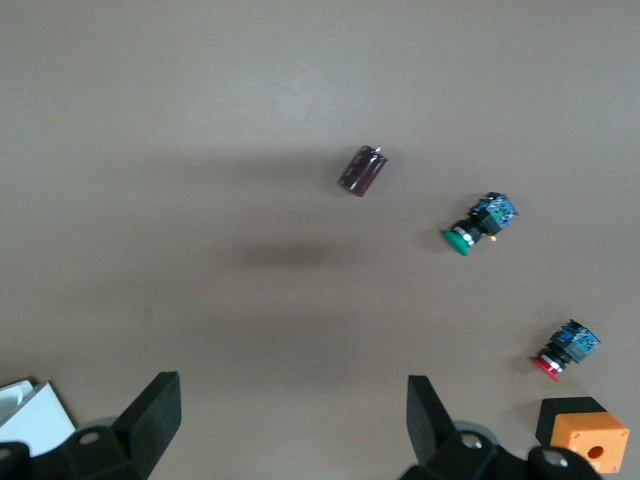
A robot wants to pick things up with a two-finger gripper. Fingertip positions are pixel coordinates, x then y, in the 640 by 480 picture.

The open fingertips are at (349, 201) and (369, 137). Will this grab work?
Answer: Yes

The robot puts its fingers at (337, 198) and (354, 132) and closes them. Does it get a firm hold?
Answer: No

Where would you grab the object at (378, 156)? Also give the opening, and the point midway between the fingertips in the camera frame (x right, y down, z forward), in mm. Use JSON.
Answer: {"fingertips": [[342, 157], [379, 183]], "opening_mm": 52, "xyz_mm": [44, -80, 438]}

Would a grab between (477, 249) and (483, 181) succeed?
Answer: Yes

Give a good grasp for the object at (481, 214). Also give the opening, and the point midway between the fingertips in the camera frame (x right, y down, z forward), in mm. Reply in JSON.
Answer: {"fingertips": [[463, 205], [491, 241]], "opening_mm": 60, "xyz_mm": [186, -21, 463]}

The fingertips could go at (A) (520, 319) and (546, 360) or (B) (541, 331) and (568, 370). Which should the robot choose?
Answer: B

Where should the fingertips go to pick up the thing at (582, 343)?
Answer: [[531, 364], [586, 323]]

